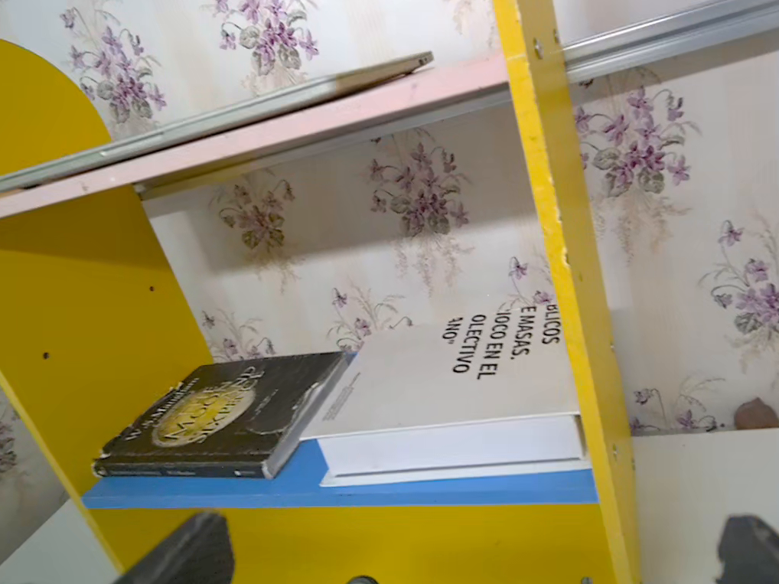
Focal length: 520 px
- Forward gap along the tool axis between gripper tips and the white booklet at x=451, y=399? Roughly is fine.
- The white booklet at x=451, y=399 is 24 cm ahead.
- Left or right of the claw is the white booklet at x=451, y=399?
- Pretty sure it's left.
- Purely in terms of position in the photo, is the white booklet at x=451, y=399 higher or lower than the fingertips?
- In the photo, the white booklet at x=451, y=399 appears higher than the fingertips.
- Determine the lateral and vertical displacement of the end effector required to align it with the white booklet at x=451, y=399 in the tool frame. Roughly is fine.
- Go 1 cm left and 19 cm down.
